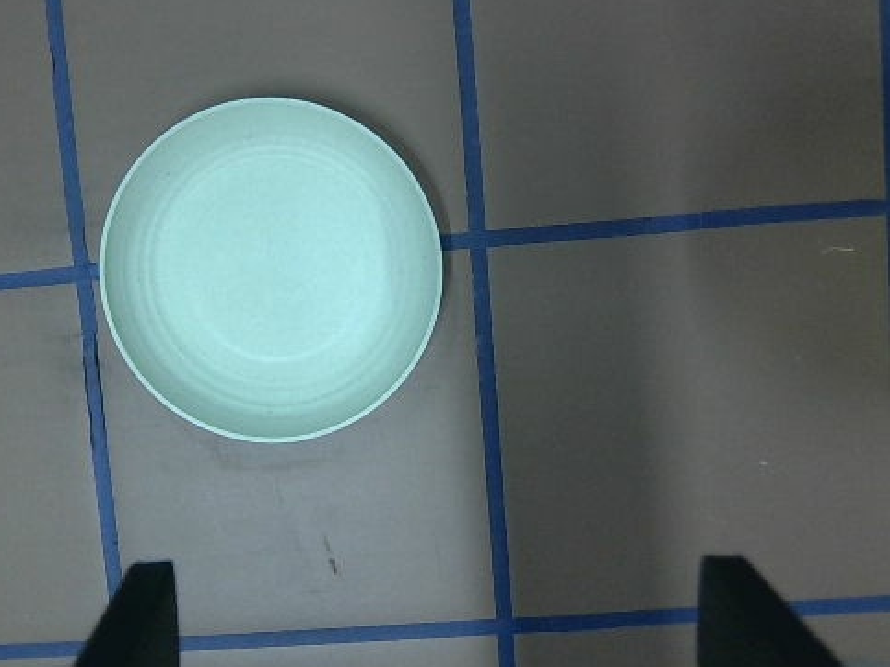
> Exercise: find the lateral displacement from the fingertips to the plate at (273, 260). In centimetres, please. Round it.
Left 7 cm
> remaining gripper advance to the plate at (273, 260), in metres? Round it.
~0.36 m
